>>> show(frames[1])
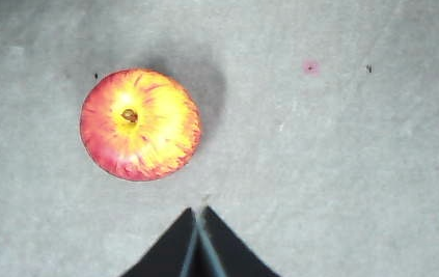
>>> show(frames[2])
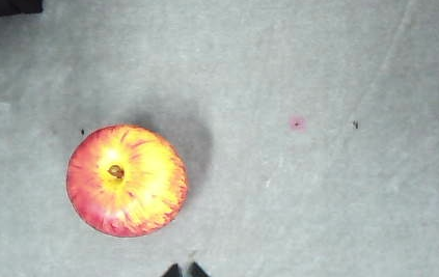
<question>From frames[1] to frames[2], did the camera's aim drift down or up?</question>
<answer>up</answer>
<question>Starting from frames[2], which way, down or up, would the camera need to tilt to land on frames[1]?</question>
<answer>down</answer>
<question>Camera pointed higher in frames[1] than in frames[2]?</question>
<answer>no</answer>
